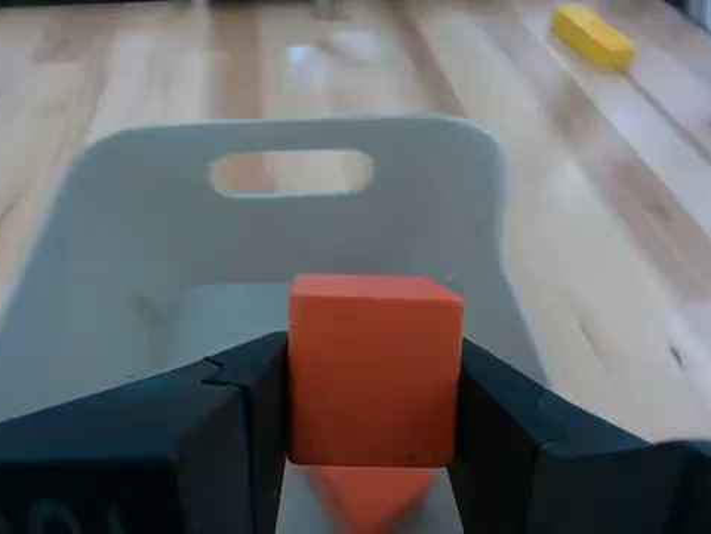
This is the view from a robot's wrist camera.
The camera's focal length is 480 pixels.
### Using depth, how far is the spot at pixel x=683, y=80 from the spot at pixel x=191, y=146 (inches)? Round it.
14

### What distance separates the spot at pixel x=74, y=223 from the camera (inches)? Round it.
5

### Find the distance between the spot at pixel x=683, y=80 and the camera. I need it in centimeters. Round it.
36

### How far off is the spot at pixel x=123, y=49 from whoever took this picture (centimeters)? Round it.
36

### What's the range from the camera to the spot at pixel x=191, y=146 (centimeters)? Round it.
16

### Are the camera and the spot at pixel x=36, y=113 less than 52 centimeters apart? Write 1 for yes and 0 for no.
1

